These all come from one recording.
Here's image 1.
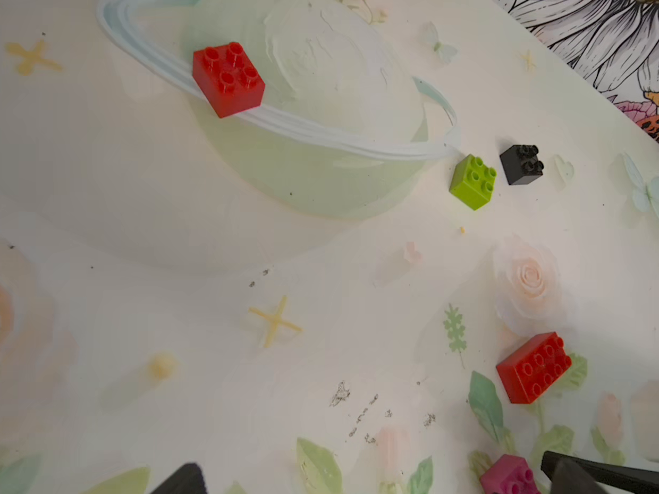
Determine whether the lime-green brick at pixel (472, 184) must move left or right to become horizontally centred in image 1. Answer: left
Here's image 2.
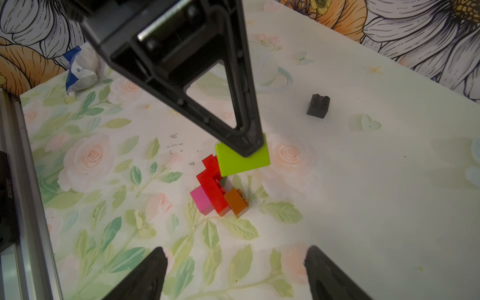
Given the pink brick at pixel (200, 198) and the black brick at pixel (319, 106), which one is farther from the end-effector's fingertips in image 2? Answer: the black brick
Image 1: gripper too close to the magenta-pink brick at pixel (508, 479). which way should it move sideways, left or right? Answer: left
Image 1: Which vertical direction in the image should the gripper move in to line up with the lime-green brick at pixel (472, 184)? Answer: up
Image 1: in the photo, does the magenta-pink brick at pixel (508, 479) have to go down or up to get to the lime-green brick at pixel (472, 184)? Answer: up
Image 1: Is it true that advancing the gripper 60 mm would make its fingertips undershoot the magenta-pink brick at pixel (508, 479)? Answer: yep
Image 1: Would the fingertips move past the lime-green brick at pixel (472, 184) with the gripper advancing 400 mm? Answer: yep
